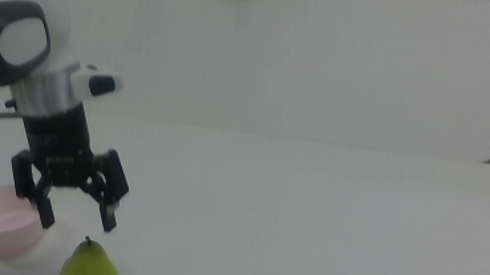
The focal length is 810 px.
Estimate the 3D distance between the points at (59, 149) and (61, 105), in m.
0.055
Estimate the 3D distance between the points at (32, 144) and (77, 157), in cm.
5.6
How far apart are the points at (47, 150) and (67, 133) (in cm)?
3.2
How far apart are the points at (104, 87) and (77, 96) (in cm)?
3.5
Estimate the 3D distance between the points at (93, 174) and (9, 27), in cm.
24.1
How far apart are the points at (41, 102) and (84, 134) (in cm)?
7.2
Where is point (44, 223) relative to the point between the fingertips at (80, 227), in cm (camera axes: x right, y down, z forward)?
-4.6, -0.4, 0.9
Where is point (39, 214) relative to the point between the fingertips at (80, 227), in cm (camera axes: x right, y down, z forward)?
-5.3, -1.6, 0.7
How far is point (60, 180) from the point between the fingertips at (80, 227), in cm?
7.3
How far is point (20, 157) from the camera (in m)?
1.010
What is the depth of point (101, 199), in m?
0.971
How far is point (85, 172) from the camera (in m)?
0.968
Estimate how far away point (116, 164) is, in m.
0.962
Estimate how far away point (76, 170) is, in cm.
97.1
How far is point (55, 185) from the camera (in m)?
0.997
